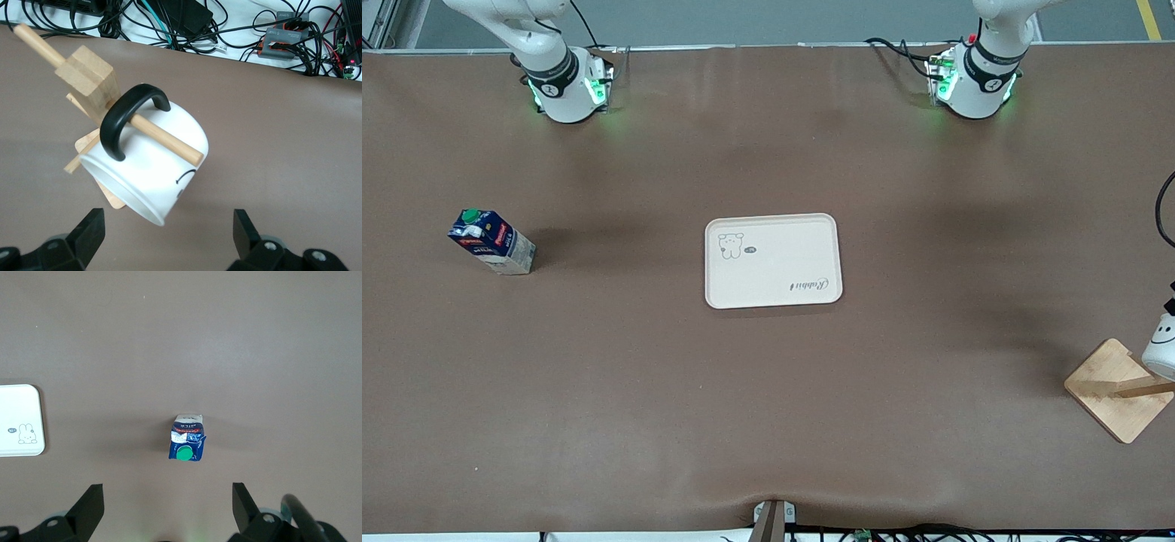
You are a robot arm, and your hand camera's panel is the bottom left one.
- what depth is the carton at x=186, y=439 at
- roughly 17.7 in
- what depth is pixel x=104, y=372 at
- roughly 25.1 in
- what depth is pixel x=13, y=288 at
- roughly 24.3 in
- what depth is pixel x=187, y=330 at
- roughly 24.1 in
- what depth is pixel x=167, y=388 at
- roughly 25.1 in
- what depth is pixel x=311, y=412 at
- roughly 24.7 in
